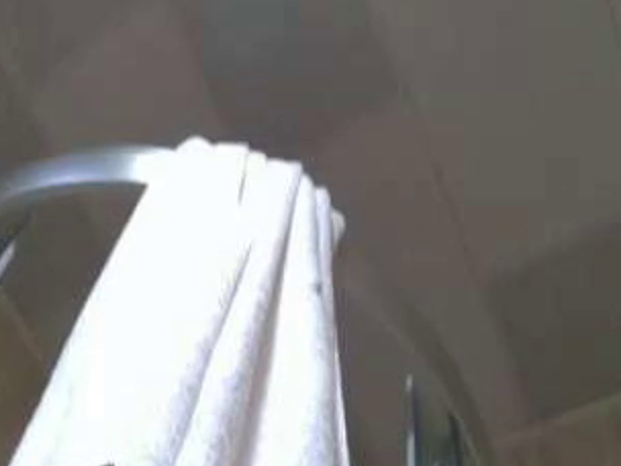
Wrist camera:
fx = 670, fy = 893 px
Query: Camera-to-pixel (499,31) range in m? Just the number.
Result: 1.072
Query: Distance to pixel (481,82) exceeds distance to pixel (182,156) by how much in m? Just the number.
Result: 0.348
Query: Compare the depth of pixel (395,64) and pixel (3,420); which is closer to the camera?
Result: pixel (395,64)
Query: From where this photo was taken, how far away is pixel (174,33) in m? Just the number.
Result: 1.108
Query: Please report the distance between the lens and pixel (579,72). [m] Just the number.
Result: 1.088
